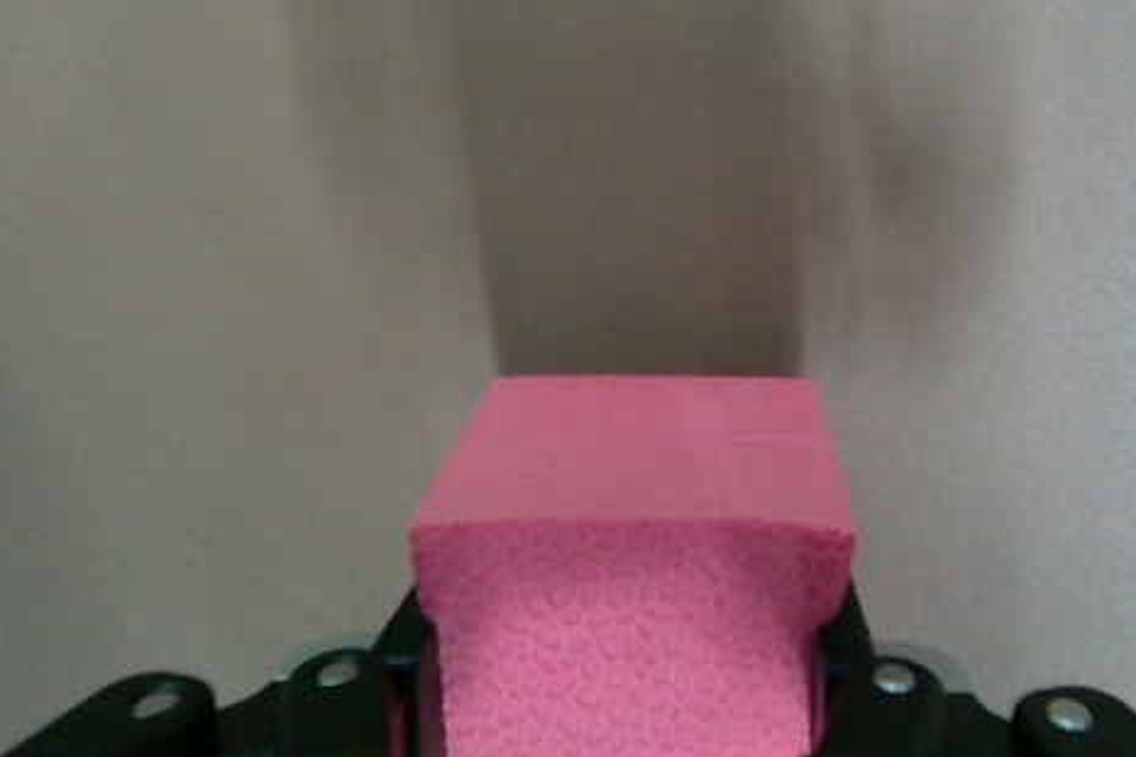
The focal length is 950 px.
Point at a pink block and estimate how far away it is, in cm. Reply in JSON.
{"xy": [631, 540], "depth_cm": 12.6}
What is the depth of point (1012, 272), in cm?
17.8
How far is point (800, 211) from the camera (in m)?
0.19
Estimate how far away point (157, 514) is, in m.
0.26
